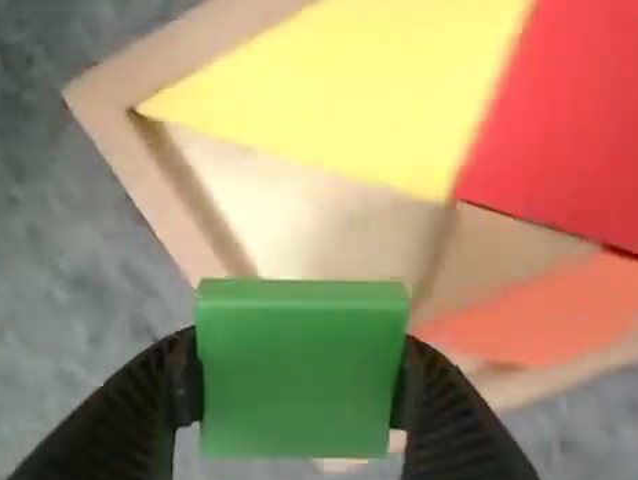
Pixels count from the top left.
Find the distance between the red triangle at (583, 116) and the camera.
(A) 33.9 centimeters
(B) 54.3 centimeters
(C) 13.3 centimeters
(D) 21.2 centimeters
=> (C) 13.3 centimeters
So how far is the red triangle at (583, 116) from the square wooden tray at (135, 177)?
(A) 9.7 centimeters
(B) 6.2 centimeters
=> (A) 9.7 centimeters
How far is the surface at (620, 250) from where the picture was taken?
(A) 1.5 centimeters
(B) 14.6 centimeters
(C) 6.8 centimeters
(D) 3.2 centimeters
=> (B) 14.6 centimeters
